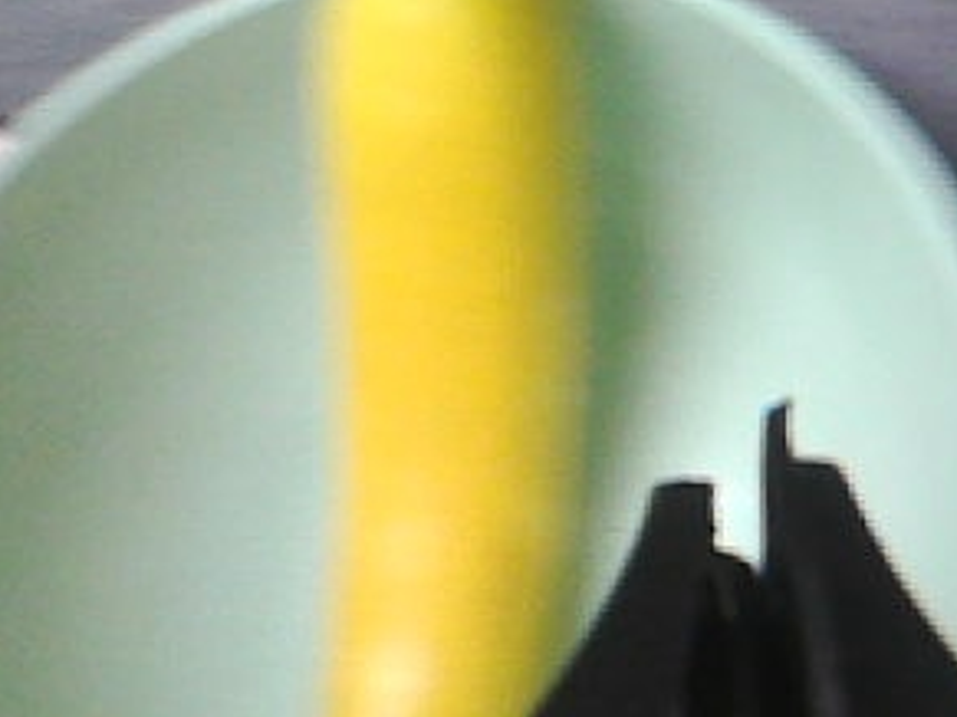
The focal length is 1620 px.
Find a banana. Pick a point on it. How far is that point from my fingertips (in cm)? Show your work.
Where the fingertips would meet: pixel (764, 600), depth ≈ 11.7 cm
Banana: pixel (445, 80), depth ≈ 24.3 cm
Forward = object depth - fingertip depth = 24.3 - 11.7 = 12.6 cm
Right of the fingertips ≈ -4.5 cm
Down from the fingertips ≈ -4.3 cm
Straight-line distance = √(forward² + right² + down²) = √(12.6² + (-4.5)² + (-4.3)²) = 14.1 cm
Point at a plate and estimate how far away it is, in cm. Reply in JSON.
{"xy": [44, 646], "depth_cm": 29.2}
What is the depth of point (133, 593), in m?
0.308
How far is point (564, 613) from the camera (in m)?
0.292
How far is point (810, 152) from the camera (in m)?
0.274
